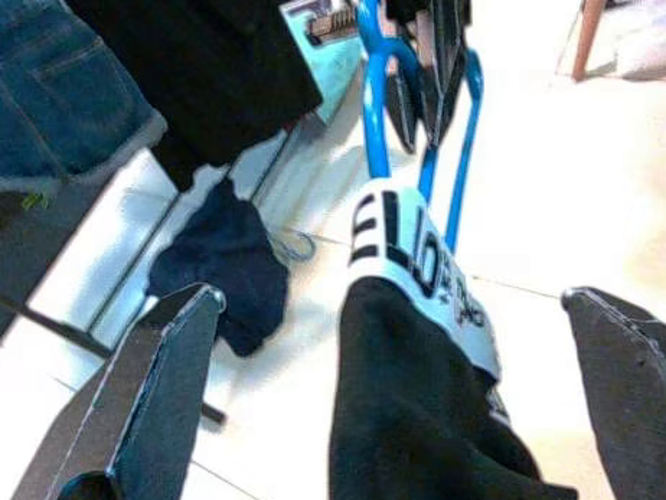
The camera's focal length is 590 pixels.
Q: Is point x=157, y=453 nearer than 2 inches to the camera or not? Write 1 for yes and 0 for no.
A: 0
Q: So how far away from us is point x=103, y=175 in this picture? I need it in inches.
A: approx. 35.9 inches
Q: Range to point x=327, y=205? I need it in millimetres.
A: approx. 1304 millimetres
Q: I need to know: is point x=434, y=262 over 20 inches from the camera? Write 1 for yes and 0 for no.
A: 0
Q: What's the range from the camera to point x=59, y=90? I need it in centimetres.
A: approx. 80.6 centimetres
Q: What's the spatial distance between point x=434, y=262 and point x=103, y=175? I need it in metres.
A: approx. 0.829 metres
